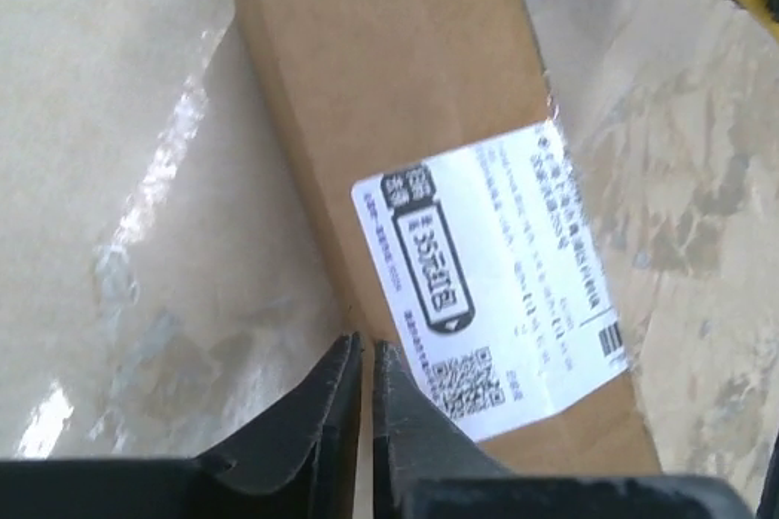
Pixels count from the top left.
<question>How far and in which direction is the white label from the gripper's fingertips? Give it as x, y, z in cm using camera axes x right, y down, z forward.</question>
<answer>2.8, -3.1, 0.3</answer>
